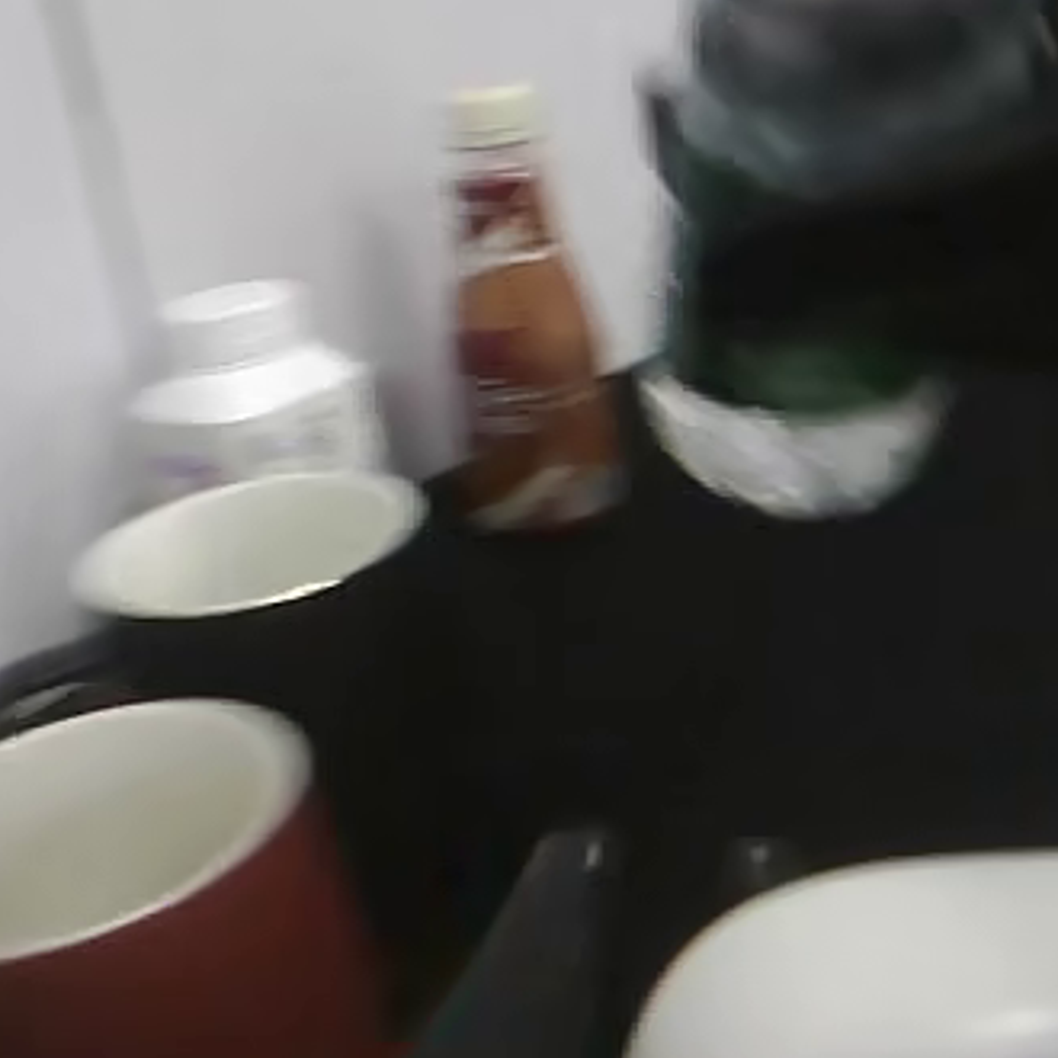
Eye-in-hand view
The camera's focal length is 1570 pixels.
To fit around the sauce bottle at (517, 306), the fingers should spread 4.8 cm.
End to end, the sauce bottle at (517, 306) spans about 16.2 cm.
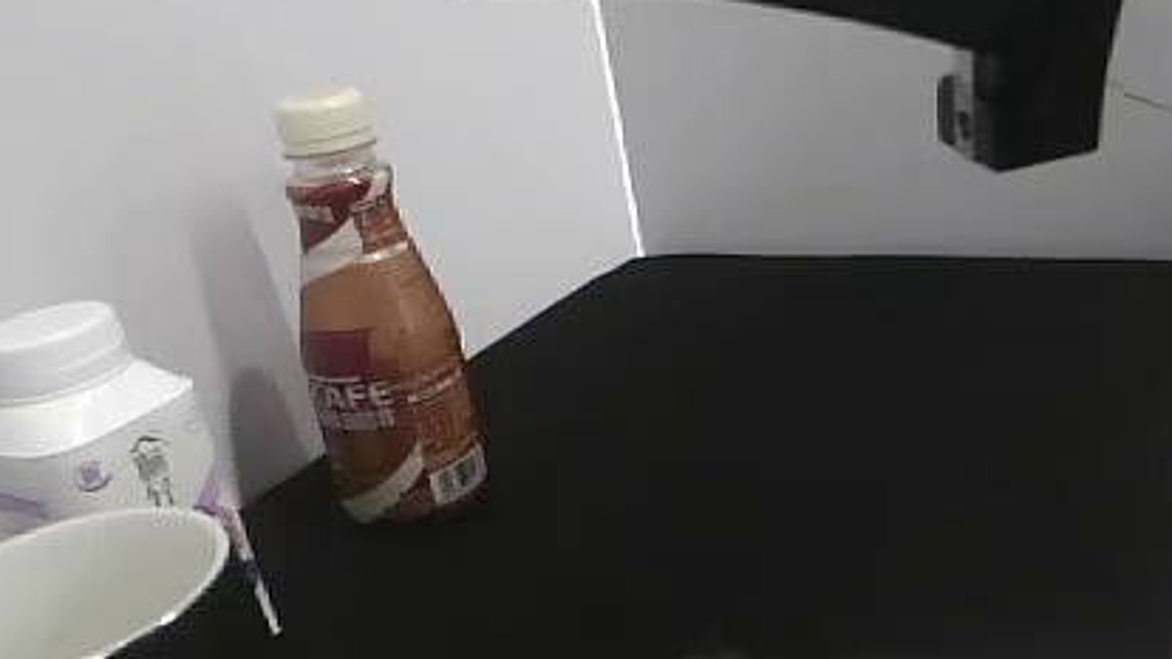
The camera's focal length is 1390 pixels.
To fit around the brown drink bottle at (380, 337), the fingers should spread 4.9 cm.
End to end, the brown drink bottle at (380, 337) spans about 15.5 cm.
